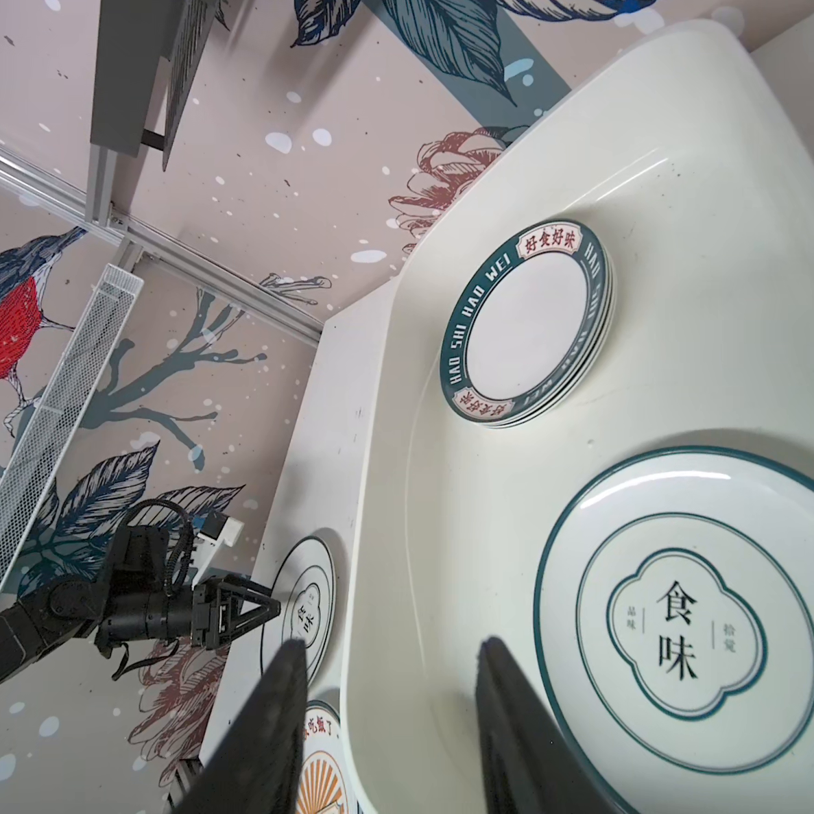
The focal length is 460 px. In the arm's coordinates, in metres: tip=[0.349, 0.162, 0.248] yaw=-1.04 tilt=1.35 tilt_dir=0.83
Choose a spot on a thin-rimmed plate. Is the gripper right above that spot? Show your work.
Thin-rimmed plate: at (747, 681)
Going straight down, the gripper lands at: (793, 747)
Offset right in the image: about -0.006 m
Offset up in the image: about 0.025 m
Image right, in the arm's axes = (cos(yaw), sin(yaw)) = (cos(-1.04), sin(-1.04)) = (0.506, -0.862)
Image up, in the arm's axes = (-sin(yaw), cos(yaw)) = (0.862, 0.506)
Move = offset right * image right + offset up * image up = -0.006 * (0.506, -0.862) + 0.025 * (0.862, 0.506) = (0.019, 0.018) m
Target = tip + move = (0.349, 0.162) + (0.019, 0.018) = (0.368, 0.180) m
Distance to move = sqrt(0.019^2 + 0.018^2) = 0.026 m
Lined up (within 0.02 m)? 0.026 >= 0.02, so no
